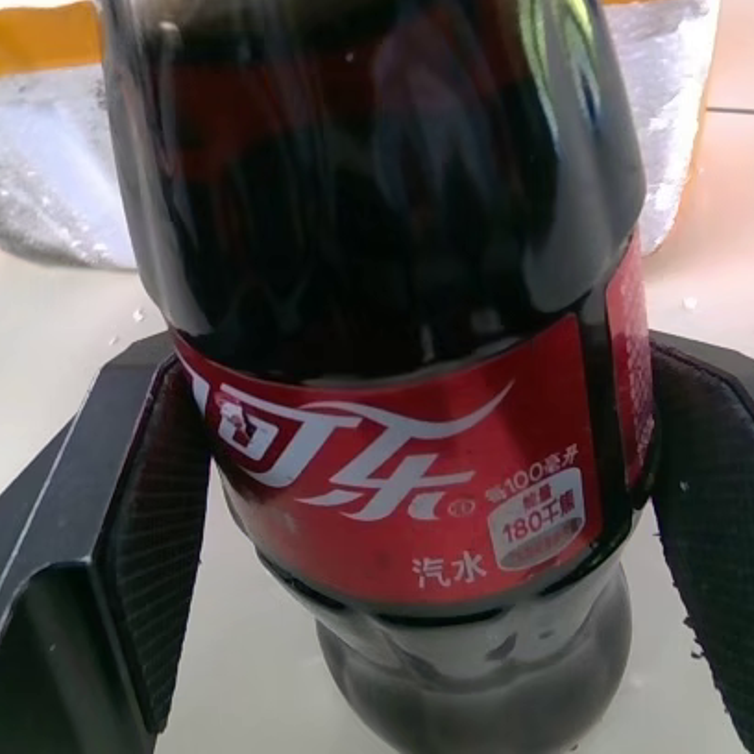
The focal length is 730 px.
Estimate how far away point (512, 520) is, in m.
0.068
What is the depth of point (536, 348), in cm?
6.2
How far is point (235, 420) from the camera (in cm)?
7.1
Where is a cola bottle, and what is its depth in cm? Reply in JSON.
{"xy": [407, 348], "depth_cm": 6.0}
